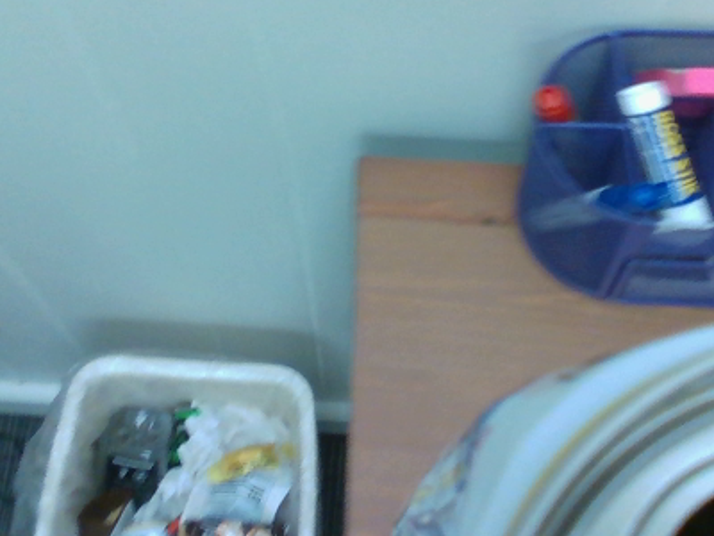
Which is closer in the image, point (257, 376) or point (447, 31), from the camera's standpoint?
point (447, 31)

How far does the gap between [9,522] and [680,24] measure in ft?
3.515

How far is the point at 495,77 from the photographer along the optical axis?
603mm

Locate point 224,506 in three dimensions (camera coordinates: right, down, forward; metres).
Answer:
(-0.115, 0.206, 0.959)

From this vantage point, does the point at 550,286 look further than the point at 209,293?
No

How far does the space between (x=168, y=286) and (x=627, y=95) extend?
1.767 ft

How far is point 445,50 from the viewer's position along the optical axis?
1.908 feet

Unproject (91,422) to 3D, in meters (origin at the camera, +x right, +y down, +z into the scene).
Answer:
(-0.243, 0.141, 1.007)

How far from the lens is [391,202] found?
24.79 inches

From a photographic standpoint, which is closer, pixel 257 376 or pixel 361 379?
pixel 361 379

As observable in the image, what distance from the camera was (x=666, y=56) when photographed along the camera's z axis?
56.1 cm

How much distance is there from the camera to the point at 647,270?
559 mm

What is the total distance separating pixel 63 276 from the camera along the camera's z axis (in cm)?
96.3

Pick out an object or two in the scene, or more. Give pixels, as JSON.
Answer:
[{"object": "can", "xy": [639, 490]}]

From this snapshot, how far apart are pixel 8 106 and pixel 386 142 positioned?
9.39 inches

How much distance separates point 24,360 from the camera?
1.221 meters

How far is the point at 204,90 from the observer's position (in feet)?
2.092

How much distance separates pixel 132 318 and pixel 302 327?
166 mm
